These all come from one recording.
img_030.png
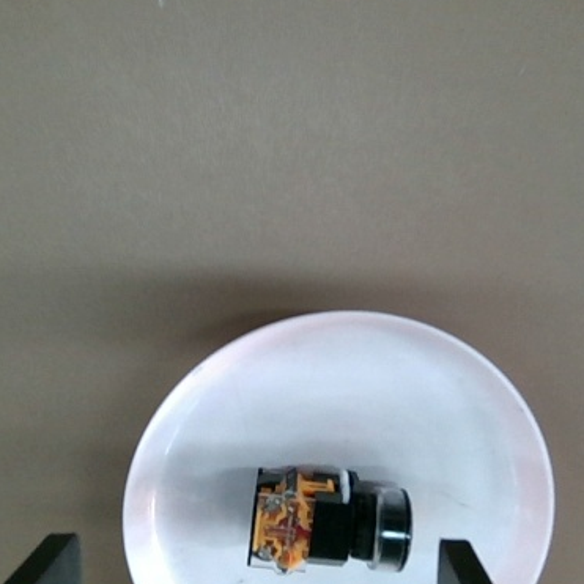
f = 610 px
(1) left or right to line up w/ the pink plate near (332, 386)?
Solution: right
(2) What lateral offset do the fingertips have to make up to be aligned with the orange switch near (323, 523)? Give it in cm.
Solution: right 1.9
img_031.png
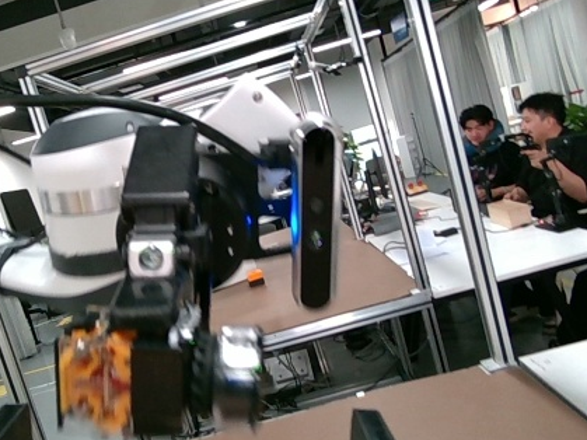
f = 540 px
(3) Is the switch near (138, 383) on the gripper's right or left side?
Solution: left
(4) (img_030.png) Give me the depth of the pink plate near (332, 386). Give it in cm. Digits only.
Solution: 26.4
